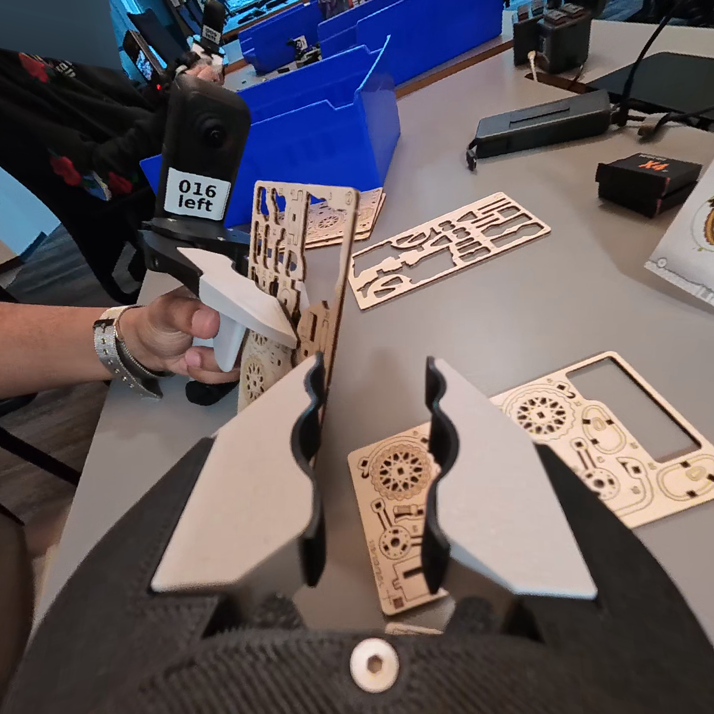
### What distance separates the grey table @ x=517, y=319 from the camera?
Options: 0.529 m | 0.265 m
0.265 m

### What distance separates the black box @ x=645, y=182 from the camera?
Options: 1.088 m | 2.116 m | 0.288 m | 0.559 m
0.288 m

### What distance separates point x=614, y=344 from the camera?
Options: 0.226 m | 0.446 m | 0.058 m | 0.115 m
0.226 m

### What distance separates point x=465, y=420 from the camera?
Options: 0.022 m | 0.046 m | 0.204 m | 0.097 m
0.097 m

